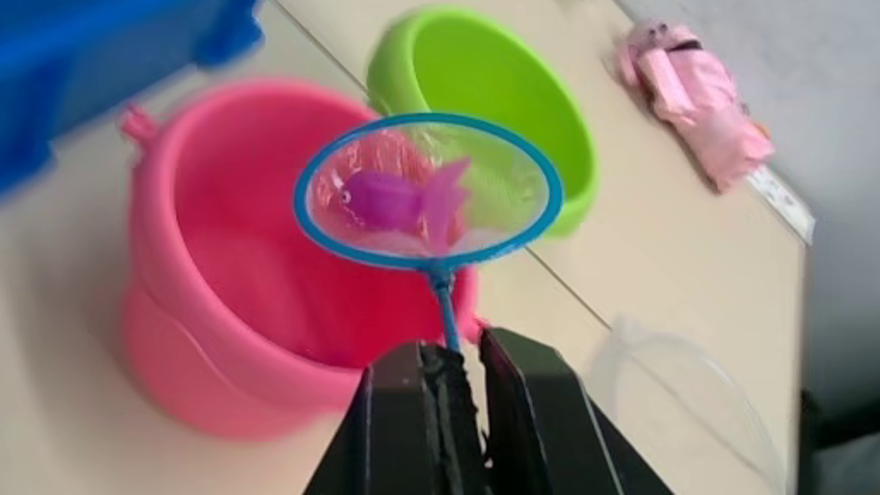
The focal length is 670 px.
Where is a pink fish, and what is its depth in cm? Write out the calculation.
Location: (384, 201)
Edges: (354, 216), (462, 203)
Size in the image = √((462 − 354)² + (216 − 203)²) = 109 px
True size ≈ 3.1 cm
Depth = focal length × true size ÷ size in the image = 670 × 3.1 ÷ 109 = 19.1 cm
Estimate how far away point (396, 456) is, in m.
0.07
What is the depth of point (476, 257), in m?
0.18
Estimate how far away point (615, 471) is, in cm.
6.4
